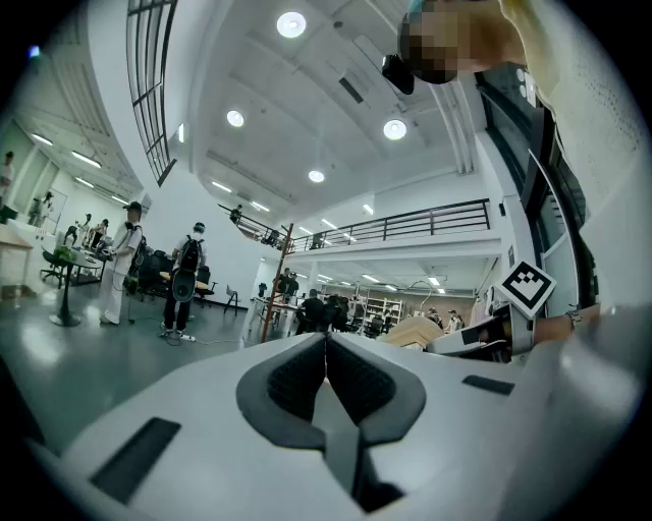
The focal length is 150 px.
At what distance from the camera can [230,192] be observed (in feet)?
26.88

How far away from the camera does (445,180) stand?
149.43 inches

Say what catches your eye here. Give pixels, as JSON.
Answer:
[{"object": "hanger", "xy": [412, 331]}]

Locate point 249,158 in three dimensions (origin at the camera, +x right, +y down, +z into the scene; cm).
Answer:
(-350.9, -462.2, 590.3)

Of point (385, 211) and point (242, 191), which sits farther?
point (242, 191)

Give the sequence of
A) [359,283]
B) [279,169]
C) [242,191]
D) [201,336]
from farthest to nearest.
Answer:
1. [242,191]
2. [279,169]
3. [359,283]
4. [201,336]

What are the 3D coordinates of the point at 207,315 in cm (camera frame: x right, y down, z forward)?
(-299.3, 145.3, 320.7)

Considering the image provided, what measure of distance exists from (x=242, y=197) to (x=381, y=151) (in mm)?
8061

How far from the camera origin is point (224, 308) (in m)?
4.23

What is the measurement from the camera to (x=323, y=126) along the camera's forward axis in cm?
424.9

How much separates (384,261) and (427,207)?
2156 mm

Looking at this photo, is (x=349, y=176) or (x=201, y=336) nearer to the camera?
(x=201, y=336)

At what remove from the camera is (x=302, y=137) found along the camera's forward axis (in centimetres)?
475.8

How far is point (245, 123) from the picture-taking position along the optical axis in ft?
13.89

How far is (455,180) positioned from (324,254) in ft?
16.96

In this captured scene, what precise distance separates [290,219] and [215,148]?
6.10 m

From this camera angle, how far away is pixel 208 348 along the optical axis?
178.6cm

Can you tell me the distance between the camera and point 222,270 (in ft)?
15.61
